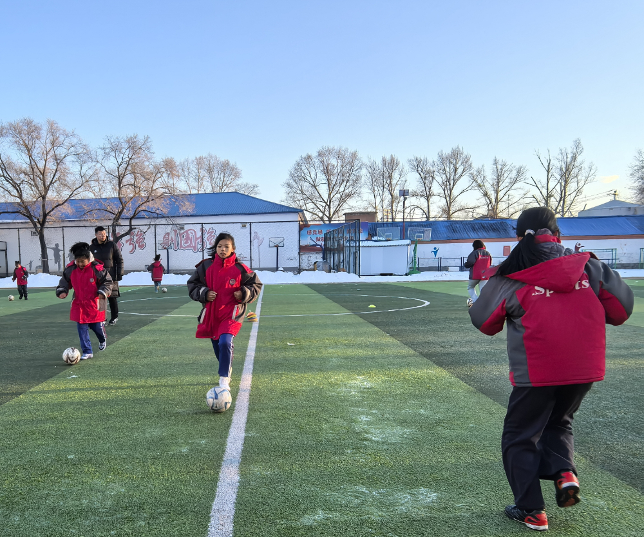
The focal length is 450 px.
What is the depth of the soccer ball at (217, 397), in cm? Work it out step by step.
Edges: (218, 386), (218, 412)
Actual size ≈ 25.5 cm
Size in pixels = 412 − 386 = 26 px
Depth = focal length × actual size / size in pixels = 450 × 25.5 / 26 = 441.3 cm
